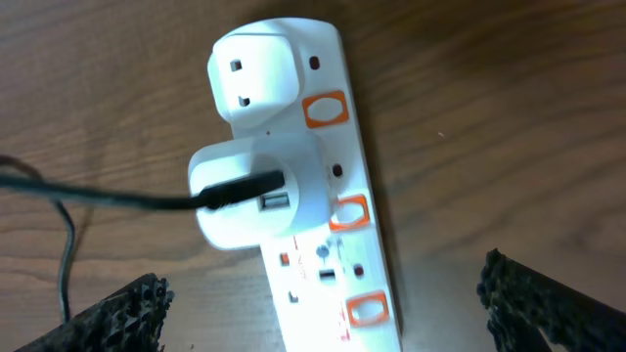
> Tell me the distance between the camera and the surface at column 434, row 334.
18.8 centimeters
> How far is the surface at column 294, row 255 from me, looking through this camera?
17.4 centimeters
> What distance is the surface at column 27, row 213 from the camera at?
26.0 centimeters
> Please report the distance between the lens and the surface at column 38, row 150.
24.6 centimeters
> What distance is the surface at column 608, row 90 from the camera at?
14.9 centimeters
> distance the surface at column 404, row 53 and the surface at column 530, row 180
9.3 centimeters
